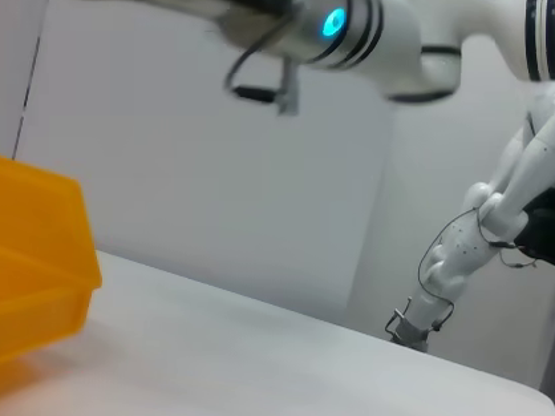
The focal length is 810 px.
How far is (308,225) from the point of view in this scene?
0.865 m

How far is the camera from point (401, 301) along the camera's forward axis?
2.598 m

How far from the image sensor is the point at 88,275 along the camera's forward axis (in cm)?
53.0

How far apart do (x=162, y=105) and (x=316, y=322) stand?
0.283m

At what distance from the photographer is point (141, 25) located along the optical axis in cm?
86.1

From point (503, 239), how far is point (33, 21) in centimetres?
133.9

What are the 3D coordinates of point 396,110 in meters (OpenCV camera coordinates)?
(0.122, -0.100, 0.846)

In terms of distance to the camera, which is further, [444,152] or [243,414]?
[444,152]

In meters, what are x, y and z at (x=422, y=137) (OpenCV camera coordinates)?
(0.444, -0.217, 2.530)

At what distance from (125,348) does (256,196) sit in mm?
304

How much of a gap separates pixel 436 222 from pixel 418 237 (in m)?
0.069

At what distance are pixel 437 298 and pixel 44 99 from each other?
1334mm

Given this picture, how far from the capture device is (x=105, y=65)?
34.29 inches

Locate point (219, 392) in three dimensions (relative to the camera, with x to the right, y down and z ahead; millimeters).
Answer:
(-41, 129, 569)

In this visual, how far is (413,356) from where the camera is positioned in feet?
2.568

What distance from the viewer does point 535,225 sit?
1960 mm

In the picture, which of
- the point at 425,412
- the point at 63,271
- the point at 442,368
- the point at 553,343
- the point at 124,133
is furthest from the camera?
the point at 553,343

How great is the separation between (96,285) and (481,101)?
2.134 meters

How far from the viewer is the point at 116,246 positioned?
0.890 meters

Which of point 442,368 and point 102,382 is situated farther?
point 442,368

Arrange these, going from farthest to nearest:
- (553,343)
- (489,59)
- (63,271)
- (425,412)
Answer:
(489,59), (553,343), (425,412), (63,271)

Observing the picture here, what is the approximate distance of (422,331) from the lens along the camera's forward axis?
206.7cm

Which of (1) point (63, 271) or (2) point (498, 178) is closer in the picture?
(1) point (63, 271)
